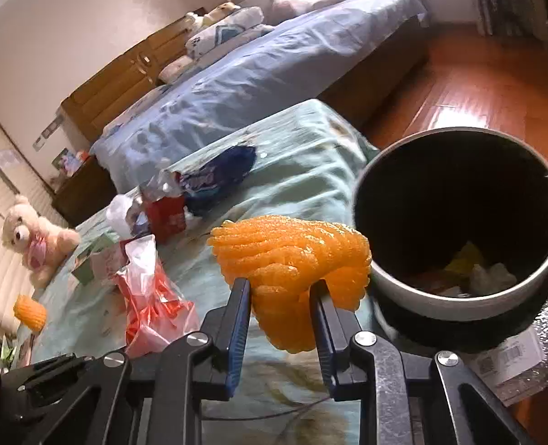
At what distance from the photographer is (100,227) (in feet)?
1.73

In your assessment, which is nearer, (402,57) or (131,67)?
(402,57)

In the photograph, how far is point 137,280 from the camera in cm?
18.3

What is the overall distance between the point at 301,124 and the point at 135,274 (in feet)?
0.90

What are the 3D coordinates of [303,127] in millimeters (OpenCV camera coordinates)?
(38, -123, 347)

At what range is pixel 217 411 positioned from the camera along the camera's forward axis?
0.15m

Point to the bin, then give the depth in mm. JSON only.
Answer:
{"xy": [460, 230], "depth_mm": 290}

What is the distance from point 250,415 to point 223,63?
4.628 feet

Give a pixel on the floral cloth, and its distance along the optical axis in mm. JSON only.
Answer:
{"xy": [294, 175], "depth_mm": 290}

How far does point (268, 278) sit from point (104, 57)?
2881 mm

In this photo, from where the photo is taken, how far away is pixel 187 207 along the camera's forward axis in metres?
0.31

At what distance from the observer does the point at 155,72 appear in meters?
2.21

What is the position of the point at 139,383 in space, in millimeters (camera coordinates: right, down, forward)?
(-37, 45, 62)

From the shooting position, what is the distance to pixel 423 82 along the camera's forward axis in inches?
48.25

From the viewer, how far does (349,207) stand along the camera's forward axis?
0.24 metres

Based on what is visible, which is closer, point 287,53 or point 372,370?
point 372,370

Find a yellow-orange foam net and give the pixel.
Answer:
(294, 262)

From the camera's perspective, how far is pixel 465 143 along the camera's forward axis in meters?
0.24

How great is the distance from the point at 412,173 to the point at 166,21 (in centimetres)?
301.4
